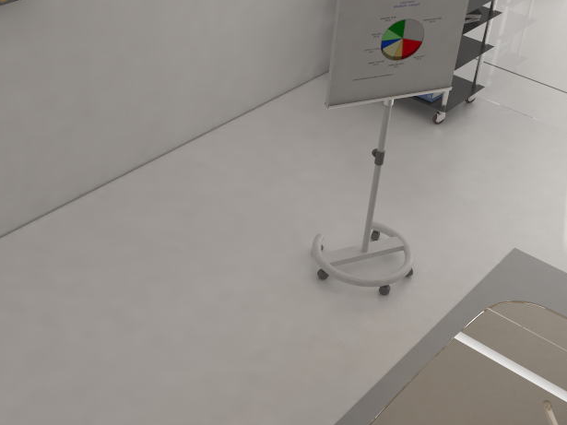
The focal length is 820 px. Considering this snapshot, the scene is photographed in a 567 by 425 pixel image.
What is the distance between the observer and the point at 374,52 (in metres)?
3.63

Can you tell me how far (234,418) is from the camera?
3.54 metres

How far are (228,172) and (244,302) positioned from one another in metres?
1.18

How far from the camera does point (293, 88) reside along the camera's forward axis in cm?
604

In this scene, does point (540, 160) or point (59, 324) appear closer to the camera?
point (59, 324)

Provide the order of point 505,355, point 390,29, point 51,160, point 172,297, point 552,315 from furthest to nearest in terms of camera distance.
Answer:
point 51,160, point 172,297, point 390,29, point 552,315, point 505,355

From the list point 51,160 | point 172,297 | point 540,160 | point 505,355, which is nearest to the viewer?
point 505,355

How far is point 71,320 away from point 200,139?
1804mm

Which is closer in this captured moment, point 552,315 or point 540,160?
point 552,315

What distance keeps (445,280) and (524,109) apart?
6.94 ft

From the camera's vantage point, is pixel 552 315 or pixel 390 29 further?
pixel 390 29

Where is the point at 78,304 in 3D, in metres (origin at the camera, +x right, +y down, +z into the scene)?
(-1.01, 0.45, 4.04)

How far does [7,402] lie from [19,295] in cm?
69

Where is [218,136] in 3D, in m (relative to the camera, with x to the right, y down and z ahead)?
(-0.43, -0.50, 5.42)

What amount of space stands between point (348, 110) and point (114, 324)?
261 cm

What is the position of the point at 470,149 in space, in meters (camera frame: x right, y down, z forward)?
(1.26, -0.42, 5.51)

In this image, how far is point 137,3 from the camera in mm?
4475

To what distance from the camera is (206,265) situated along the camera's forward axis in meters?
4.36

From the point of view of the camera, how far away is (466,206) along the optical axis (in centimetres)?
497

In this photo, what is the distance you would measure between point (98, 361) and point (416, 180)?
93.4 inches

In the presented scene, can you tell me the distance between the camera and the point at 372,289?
169 inches

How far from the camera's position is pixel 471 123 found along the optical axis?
5.80 meters

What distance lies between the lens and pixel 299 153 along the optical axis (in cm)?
532
